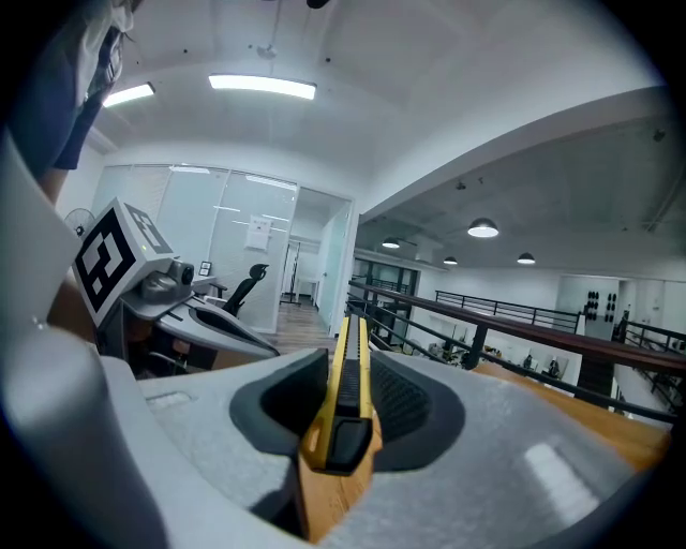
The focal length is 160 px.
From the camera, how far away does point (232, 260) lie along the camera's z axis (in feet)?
6.899

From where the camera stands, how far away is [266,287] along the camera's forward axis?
229.4 cm

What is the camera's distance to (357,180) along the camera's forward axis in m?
2.690

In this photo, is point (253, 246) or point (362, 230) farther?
point (362, 230)

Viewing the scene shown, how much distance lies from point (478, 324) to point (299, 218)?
488.1 centimetres

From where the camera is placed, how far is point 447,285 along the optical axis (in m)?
6.725

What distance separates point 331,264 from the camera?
3168 mm

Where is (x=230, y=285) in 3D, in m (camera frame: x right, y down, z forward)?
(-1.711, 0.216, 2.108)

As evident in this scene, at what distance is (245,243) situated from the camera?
2.166 metres

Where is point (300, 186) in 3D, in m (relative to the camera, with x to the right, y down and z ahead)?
(-0.732, -1.374, 2.384)

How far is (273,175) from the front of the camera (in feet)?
7.329

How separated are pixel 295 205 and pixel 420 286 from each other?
6651 mm

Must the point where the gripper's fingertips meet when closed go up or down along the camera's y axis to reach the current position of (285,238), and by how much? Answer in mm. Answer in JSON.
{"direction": "up", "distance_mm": 554}

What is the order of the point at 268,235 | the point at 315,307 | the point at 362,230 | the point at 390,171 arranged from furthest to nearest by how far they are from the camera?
the point at 362,230
the point at 315,307
the point at 268,235
the point at 390,171

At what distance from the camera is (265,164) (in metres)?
2.189

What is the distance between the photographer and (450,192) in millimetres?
3256

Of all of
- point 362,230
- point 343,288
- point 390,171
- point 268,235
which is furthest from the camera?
point 362,230

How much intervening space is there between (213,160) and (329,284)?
304.1 cm

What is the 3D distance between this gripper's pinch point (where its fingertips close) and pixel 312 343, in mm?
2470

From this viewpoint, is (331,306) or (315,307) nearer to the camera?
(331,306)

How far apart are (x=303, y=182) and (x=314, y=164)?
0.408 metres

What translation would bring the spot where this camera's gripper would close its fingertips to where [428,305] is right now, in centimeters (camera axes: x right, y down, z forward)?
(66.7, 21.9, 110.0)

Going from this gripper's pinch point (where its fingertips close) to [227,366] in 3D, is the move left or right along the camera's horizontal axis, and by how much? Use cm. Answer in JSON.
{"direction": "left", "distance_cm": 8.3}

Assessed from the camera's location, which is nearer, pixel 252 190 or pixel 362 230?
pixel 252 190

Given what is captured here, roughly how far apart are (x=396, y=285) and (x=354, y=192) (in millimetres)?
5062

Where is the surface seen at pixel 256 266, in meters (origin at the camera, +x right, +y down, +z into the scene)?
(-0.908, -0.049, 1.522)

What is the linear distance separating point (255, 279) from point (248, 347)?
5.622 ft
